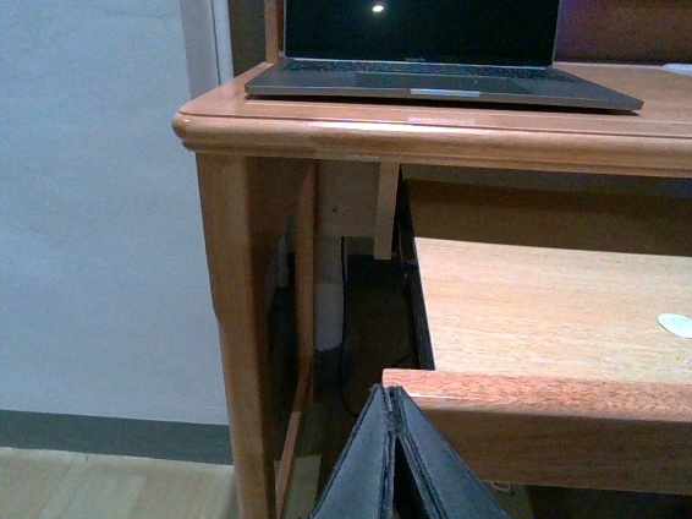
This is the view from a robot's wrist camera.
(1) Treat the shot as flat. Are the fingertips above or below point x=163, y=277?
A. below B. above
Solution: A. below
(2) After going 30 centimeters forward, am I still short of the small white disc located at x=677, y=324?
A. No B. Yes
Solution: A. No
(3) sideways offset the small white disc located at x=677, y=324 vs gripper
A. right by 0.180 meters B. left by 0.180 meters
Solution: A. right by 0.180 meters
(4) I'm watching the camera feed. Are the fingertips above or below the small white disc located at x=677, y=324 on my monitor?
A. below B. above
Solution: A. below
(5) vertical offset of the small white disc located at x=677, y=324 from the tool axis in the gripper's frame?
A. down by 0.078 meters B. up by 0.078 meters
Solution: A. down by 0.078 meters
